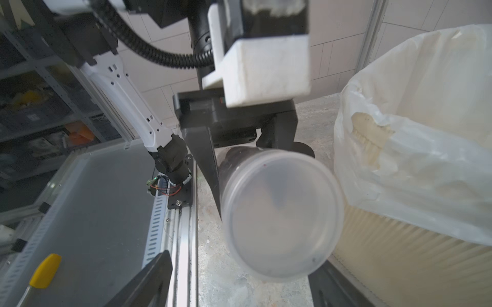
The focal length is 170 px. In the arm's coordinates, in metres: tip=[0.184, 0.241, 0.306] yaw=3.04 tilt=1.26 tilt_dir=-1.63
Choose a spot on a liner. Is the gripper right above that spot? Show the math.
Liner: at (426, 173)
Where the gripper would land: (239, 261)
Error right in the image ≈ 0.127 m
Error up in the image ≈ 0.047 m
Image right, in the arm's axes = (cos(yaw), sin(yaw)) = (cos(3.04), sin(3.04)) = (-0.995, 0.101)
Image up, in the arm's axes = (-sin(yaw), cos(yaw)) = (-0.101, -0.995)
Move = error right × image right + error up × image up = 0.127 × (-0.995, 0.101) + 0.047 × (-0.101, -0.995) = (-0.131, -0.034) m
New position = tip + move = (0.184, 0.241) + (-0.131, -0.034) = (0.053, 0.207) m
Length of the move = √((-0.131)² + (-0.034)²) = 0.135 m
Lined up (within 0.02 m)? 0.135 ≥ 0.02, so no
